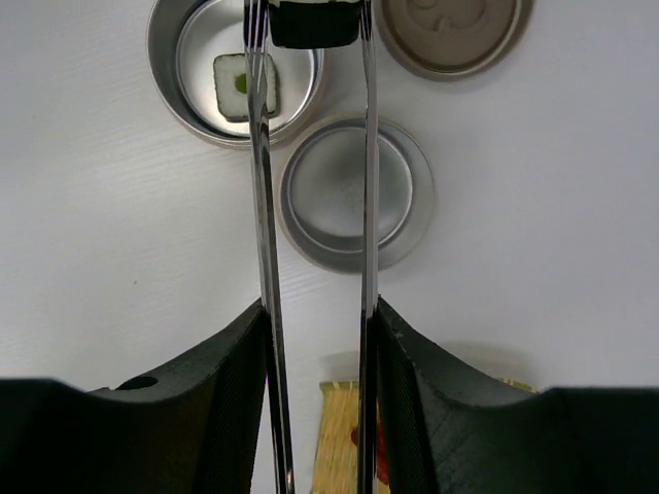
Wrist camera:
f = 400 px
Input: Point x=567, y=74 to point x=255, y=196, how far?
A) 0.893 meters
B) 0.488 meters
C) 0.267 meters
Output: C
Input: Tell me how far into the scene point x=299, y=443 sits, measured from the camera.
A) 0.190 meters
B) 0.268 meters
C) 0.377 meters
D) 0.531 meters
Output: C
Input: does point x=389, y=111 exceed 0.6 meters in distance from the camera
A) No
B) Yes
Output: A
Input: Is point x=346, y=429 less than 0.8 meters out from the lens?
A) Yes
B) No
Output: A
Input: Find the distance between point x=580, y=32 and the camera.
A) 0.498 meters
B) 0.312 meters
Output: B
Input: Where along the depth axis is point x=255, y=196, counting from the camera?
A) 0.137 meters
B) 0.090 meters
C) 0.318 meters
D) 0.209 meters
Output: C
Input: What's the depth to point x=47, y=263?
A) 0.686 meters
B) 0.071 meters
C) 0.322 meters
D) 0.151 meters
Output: C
